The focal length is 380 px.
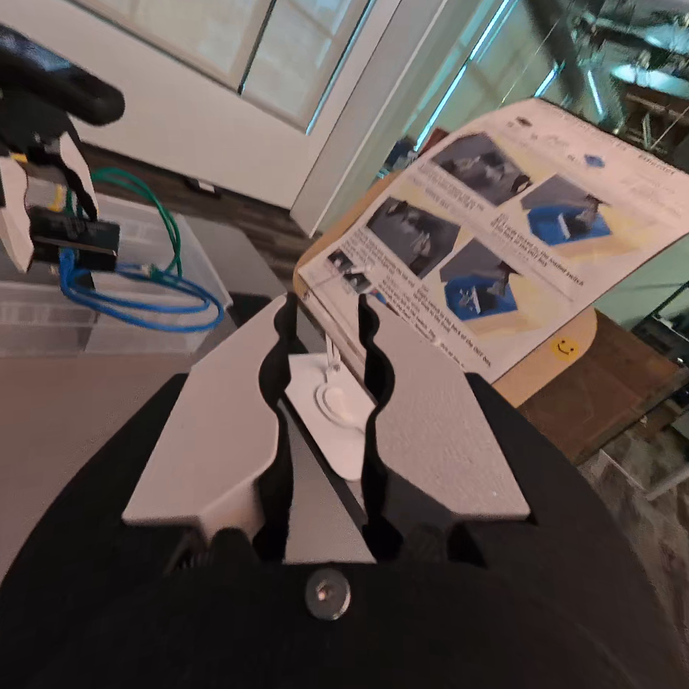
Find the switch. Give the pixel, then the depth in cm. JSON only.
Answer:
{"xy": [76, 239], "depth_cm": 37.4}

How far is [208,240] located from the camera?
0.78 m

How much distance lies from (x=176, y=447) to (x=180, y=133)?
3.28 meters

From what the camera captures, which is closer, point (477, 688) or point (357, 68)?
point (477, 688)

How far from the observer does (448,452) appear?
0.08 metres

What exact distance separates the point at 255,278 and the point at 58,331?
0.43 m

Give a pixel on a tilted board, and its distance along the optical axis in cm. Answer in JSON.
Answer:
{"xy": [517, 229], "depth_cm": 42.7}

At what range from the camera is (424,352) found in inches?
4.09

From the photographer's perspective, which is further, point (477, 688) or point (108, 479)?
point (108, 479)

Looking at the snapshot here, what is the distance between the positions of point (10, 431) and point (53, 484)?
6.3 cm

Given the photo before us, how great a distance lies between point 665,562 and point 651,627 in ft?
11.18

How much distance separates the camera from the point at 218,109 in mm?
2723

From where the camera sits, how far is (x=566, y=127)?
19.27 inches

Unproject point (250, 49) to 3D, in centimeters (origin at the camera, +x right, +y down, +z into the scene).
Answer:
(-68.8, -214.3, 263.8)

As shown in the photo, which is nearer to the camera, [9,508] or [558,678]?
[558,678]

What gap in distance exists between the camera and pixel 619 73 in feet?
11.92

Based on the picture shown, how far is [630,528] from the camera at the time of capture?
262.0 cm

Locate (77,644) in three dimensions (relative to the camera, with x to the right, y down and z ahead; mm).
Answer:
(-32, 36, 47)

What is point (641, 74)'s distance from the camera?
11.243 feet
